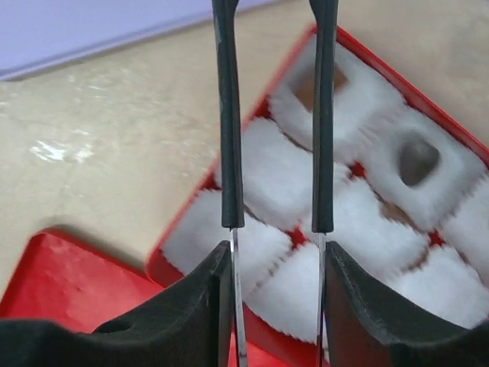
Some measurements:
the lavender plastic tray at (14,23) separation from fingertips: 11 inches
